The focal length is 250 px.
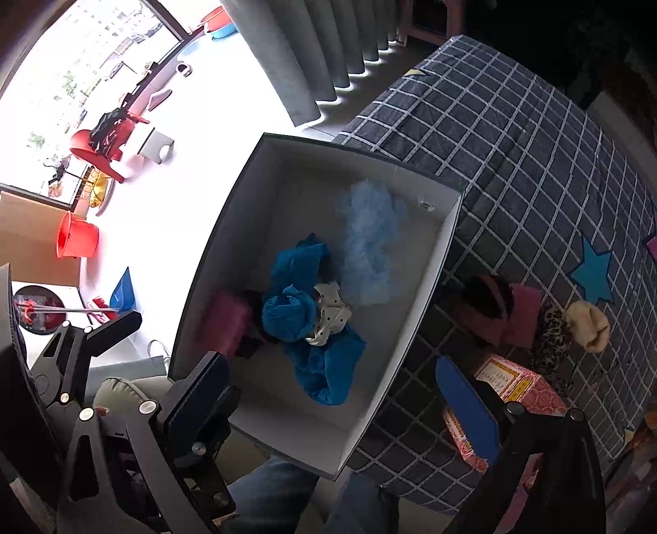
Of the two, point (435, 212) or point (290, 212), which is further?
point (290, 212)

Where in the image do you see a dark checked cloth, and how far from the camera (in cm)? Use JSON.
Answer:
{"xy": [513, 144], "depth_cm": 25.7}

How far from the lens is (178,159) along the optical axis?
1.076m

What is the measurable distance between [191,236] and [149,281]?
356 mm

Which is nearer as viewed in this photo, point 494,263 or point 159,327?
point 494,263

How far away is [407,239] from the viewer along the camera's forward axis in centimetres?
27.7

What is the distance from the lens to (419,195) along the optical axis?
9.09 inches

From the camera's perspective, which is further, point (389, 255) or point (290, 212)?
point (290, 212)

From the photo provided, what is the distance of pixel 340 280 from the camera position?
0.826 feet

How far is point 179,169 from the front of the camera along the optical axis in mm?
1065

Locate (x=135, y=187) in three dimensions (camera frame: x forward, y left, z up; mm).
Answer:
(1152, 1223, 579)

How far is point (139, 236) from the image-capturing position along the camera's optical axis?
1091 millimetres

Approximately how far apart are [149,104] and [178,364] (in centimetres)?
215.8

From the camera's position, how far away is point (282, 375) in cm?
29.3

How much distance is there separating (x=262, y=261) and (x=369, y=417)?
220 mm

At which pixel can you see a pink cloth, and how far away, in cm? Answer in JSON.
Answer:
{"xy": [520, 314], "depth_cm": 22.7}

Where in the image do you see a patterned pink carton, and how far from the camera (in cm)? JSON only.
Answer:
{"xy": [518, 390], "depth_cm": 12.6}

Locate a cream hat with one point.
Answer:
(589, 325)

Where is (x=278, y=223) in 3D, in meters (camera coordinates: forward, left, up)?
(0.310, 0.067, 0.072)

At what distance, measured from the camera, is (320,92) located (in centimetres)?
81.5

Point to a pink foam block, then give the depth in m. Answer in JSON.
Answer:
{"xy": [224, 325], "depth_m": 0.238}

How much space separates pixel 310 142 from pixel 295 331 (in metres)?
0.178
